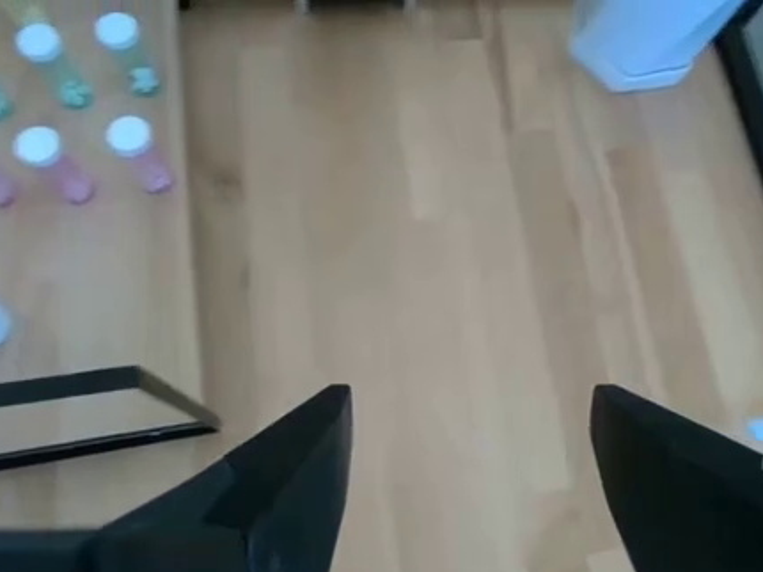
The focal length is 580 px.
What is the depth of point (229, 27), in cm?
54.0
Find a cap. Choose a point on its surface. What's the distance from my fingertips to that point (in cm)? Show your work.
Where the fingertips would meet: pixel (469, 414), depth ≈ 10.9 cm
Cap: pixel (38, 141), depth ≈ 36.9 cm
Ahead = object depth - fingertip depth = 36.9 - 10.9 = 26.0 cm
Right of the fingertips ≈ -25.4 cm
Down from the fingertips ≈ -13.2 cm
Straight-line distance = sqrt(ahead^2 + right^2 + down^2) = sqrt(26.0^2 + (-25.4)^2 + (-13.2)^2) = 38.7 cm
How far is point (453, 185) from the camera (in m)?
0.51
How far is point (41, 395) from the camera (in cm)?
25.8
